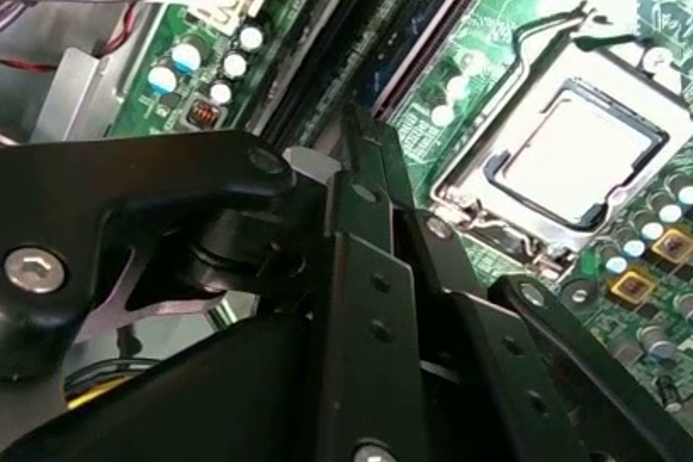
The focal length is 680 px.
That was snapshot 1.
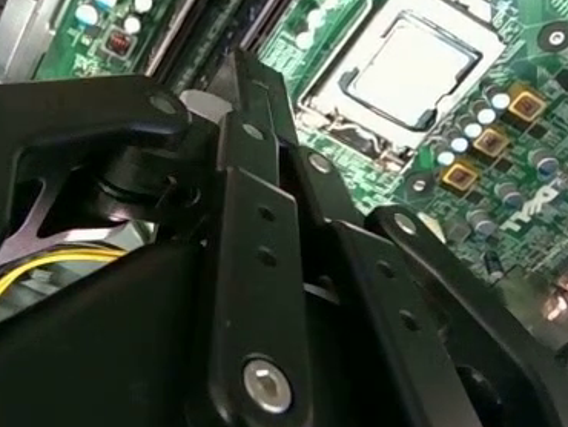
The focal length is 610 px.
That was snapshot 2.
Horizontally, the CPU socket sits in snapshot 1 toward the right.
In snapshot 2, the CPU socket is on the right.
